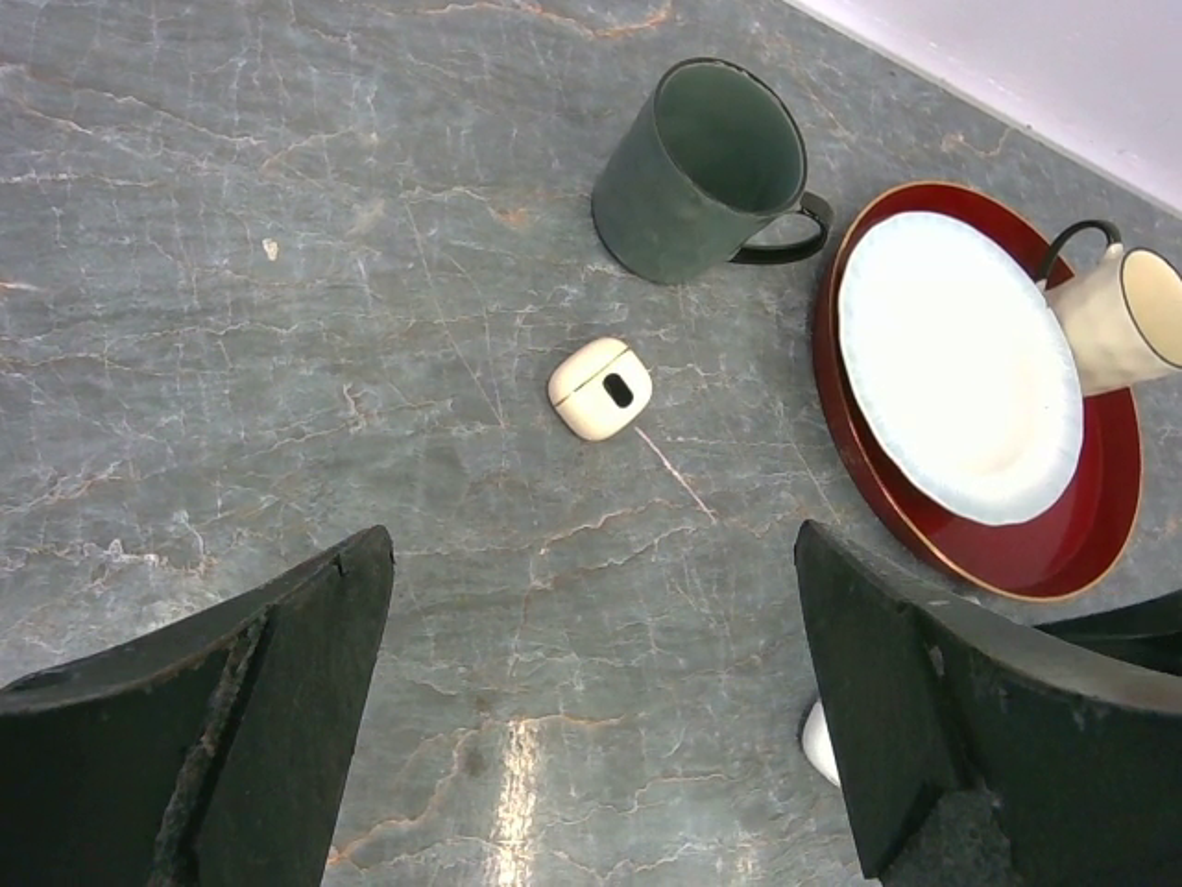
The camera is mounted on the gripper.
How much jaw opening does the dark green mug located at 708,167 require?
11 centimeters
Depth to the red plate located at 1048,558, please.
50 centimeters
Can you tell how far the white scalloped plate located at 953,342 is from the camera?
49 centimeters
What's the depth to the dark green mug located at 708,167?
42 centimeters
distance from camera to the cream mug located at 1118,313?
47 centimeters
